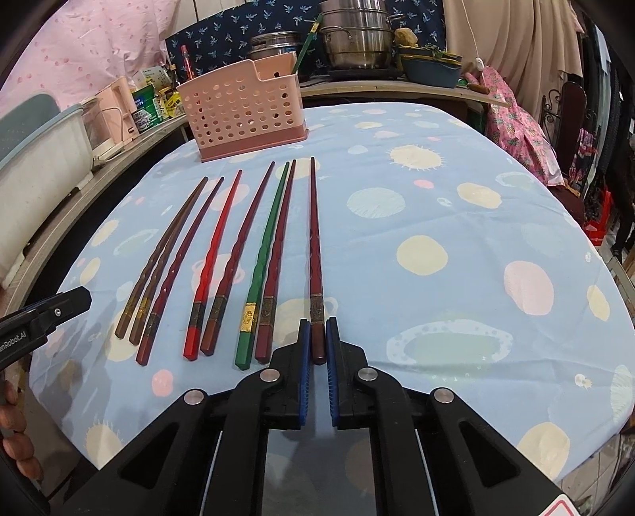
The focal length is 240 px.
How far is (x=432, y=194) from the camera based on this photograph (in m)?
0.197

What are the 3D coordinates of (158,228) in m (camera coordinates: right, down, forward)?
(-0.183, -0.043, 0.236)

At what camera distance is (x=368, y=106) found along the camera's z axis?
0.459 meters

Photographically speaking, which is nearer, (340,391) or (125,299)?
(340,391)

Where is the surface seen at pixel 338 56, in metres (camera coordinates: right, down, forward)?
(0.071, -0.777, 0.663)

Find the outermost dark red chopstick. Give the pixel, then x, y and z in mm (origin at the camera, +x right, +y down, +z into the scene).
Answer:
(314,246), at (-3, -14, 171)

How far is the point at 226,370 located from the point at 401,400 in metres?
0.096

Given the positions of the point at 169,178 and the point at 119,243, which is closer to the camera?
the point at 119,243

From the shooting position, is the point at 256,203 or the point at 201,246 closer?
the point at 201,246

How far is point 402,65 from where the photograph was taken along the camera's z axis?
25.42 inches

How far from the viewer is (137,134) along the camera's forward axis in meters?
0.583

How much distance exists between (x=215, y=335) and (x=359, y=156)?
0.239 meters

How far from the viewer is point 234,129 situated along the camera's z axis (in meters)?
0.316

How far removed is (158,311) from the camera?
0.153 metres

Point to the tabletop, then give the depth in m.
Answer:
[437, 191], 0.200 m

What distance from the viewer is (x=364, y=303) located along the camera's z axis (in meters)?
0.137

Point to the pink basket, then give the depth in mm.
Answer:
(242,107), 289 mm

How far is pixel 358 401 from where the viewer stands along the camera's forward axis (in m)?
0.068

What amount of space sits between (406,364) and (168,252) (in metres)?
0.213

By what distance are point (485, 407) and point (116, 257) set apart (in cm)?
35.6
